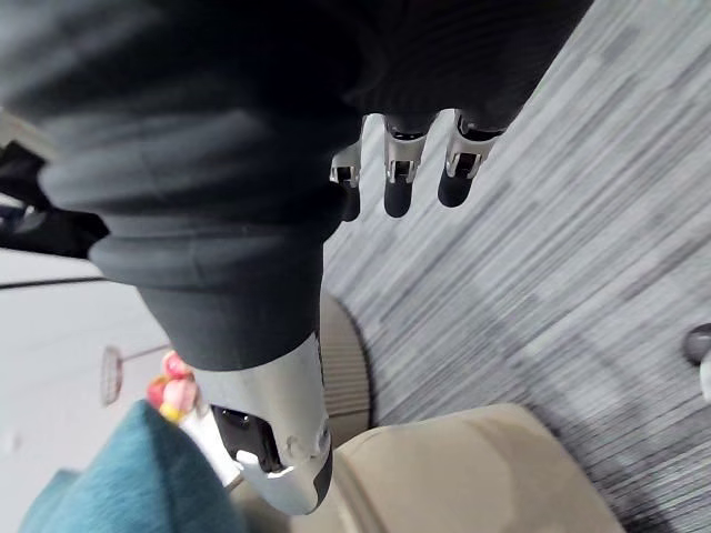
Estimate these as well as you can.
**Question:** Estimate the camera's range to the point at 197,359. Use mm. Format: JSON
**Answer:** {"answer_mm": 68}

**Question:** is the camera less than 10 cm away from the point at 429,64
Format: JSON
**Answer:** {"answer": true}

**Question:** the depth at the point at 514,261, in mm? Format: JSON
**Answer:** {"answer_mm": 643}

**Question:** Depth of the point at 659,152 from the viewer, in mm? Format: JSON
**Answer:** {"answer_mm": 512}

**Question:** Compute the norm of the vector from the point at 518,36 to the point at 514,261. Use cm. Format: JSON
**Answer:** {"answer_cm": 65.0}

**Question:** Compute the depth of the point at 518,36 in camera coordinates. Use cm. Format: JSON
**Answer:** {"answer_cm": 6.3}

